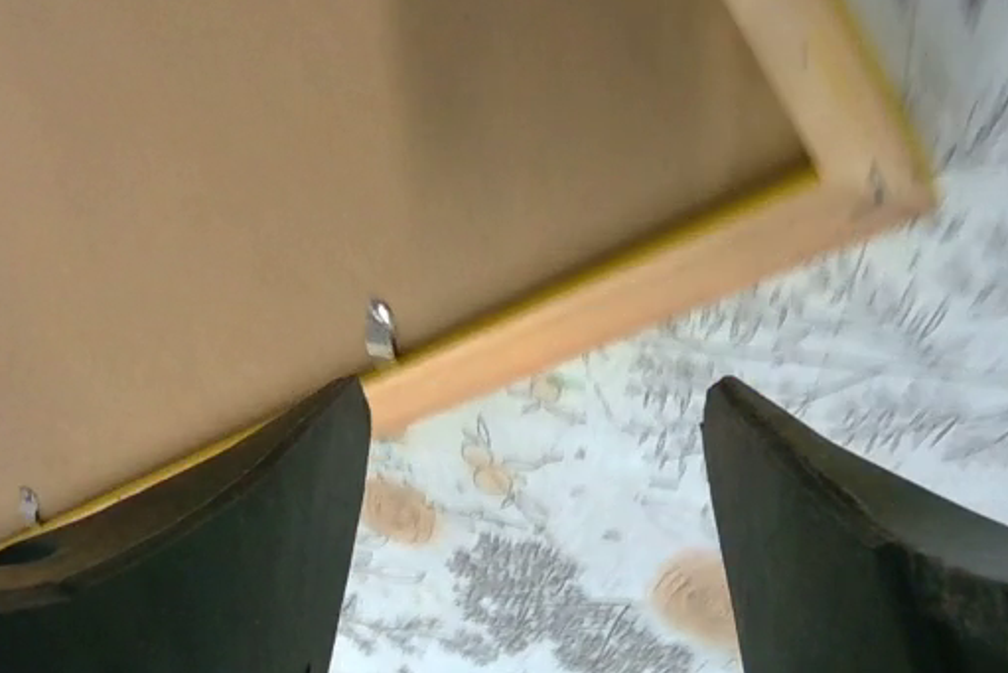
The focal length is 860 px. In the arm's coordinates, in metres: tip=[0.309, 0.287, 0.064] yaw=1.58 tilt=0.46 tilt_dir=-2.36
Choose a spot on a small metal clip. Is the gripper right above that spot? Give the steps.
Small metal clip: at (379, 330)
Where the gripper would land: (613, 254)
Gap right in the image: about -0.065 m
Gap up in the image: about -0.037 m
Image right, in the arm's axes = (cos(yaw), sin(yaw)) = (cos(1.58), sin(1.58)) = (-0.009, 1.000)
Image up, in the arm's axes = (-sin(yaw), cos(yaw)) = (-1.000, -0.009)
Move = gap right * image right + gap up * image up = -0.065 * (-0.009, 1.000) + (-0.037) * (-1.000, -0.009) = (0.038, -0.065) m
New position = tip + move = (0.309, 0.287) + (0.038, -0.065) = (0.347, 0.222) m
Distance to move = sqrt(0.038^2 + (-0.065)^2) = 0.075 m
Lined up (within 0.02 m)? 0.075 >= 0.02, so no
